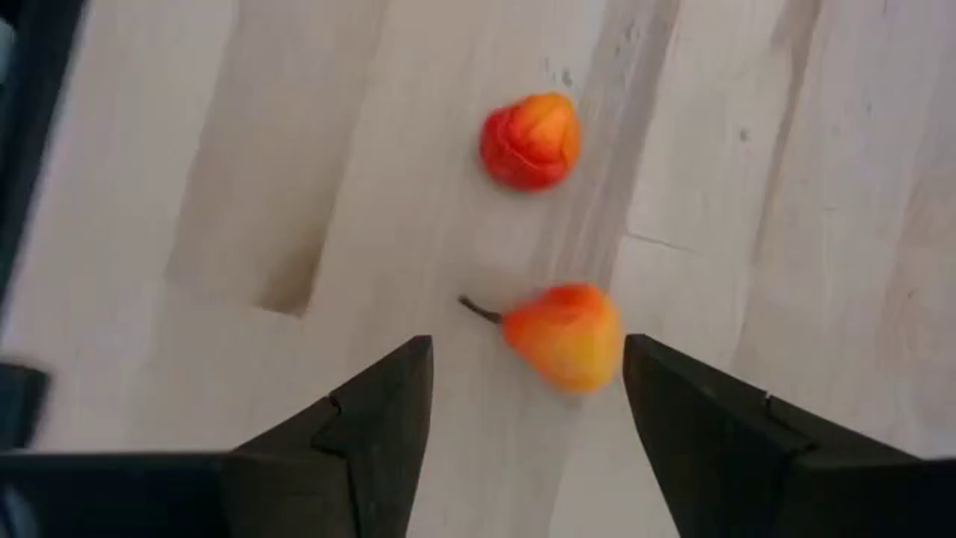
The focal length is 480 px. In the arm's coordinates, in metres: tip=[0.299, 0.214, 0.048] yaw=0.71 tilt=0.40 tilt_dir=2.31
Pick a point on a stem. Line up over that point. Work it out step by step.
Stem: at (493, 316)
Where the gripper would land: (517, 340)
Gap right in the picture ≈ -0.007 m
Gap up in the picture ≈ 0.006 m
Picture right, in the arm's axes = (cos(yaw), sin(yaw)) = (cos(0.71), sin(0.71)) = (0.758, 0.652)
Picture up, in the arm's axes = (-sin(yaw), cos(yaw)) = (-0.652, 0.758)
Move = gap right × picture right + gap up × picture up = -0.007 × (0.758, 0.652) + 0.006 × (-0.652, 0.758) = (-0.009, 0.000) m
New position = tip + move = (0.299, 0.214) + (-0.009, 0.000) = (0.290, 0.214) m
Distance to move = √((-0.009)² + 0.000²) = 0.009 m
Lined up before moving (within 0.02 m)? 0.009 < 0.02, so yes
